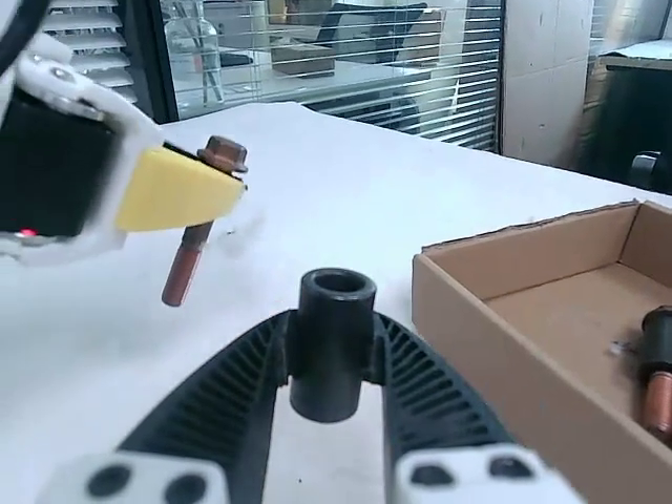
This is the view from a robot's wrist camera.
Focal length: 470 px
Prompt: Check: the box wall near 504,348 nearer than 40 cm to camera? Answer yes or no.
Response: yes

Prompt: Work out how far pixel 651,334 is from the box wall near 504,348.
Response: 0.087 m

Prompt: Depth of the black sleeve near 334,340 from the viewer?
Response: 0.114 m

